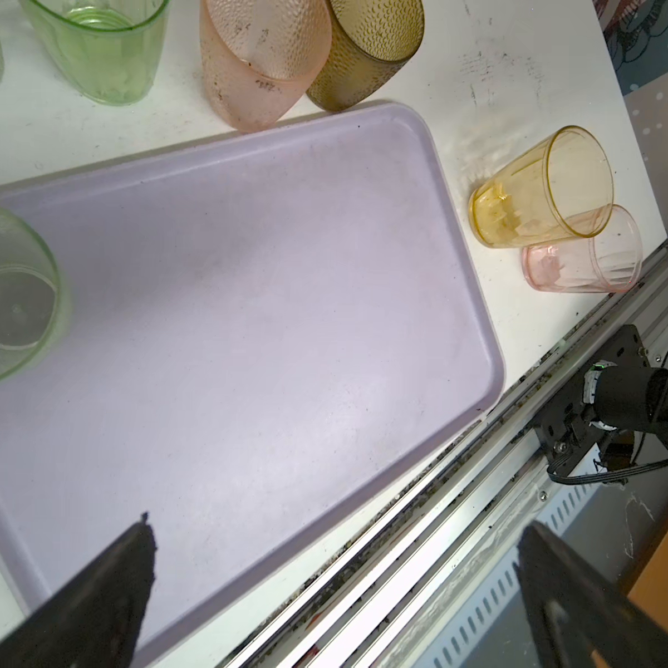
(1) How far should the end effector advance along its axis to be level with the short amber-brown tumbler @ 350,82?
A) 238 mm B) 155 mm C) 100 mm
Solution: A
(2) The lilac tray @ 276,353, left or right of the fingertips, and how much?
A) right: 41 mm B) left: 41 mm
Solution: B
(3) Camera-to-lilac tray range?
A) 28 mm B) 129 mm C) 60 mm D) 278 mm
Solution: D
